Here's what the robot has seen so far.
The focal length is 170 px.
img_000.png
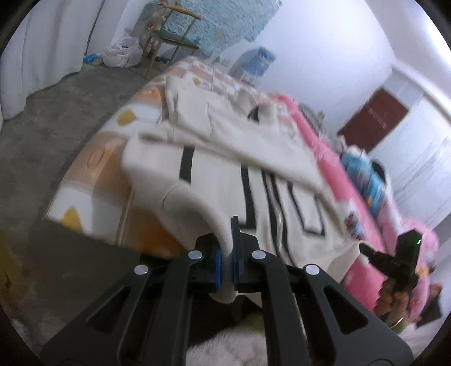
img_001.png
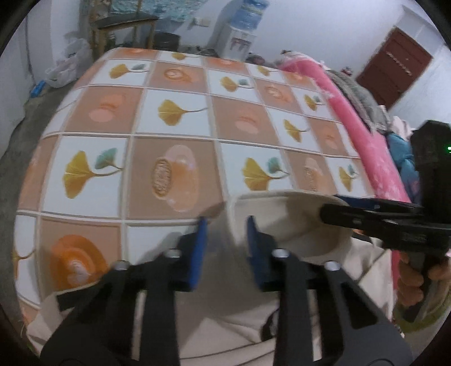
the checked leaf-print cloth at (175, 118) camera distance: 7.9 inches
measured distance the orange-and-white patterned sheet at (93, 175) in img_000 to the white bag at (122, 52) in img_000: 64.6 inches
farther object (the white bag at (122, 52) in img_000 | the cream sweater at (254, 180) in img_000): the white bag
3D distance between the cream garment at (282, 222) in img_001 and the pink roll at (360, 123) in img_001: 17.5 inches
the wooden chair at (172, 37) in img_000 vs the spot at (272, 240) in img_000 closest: the spot at (272, 240) in img_000
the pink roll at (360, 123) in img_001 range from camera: 14.3 inches
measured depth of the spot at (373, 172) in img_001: 11.7 inches
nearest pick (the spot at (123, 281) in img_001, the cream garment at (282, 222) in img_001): the spot at (123, 281) in img_001
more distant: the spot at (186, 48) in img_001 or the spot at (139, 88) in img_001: the spot at (186, 48) in img_001
